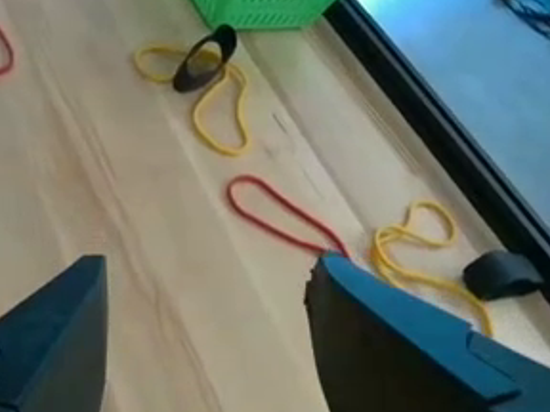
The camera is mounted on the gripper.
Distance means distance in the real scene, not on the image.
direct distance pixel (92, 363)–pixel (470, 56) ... 2.611 m
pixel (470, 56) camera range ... 2.511 m
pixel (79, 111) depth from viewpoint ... 0.335 m
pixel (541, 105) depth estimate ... 2.494 m
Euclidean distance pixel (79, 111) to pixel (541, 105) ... 2.434 m
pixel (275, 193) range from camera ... 0.362 m
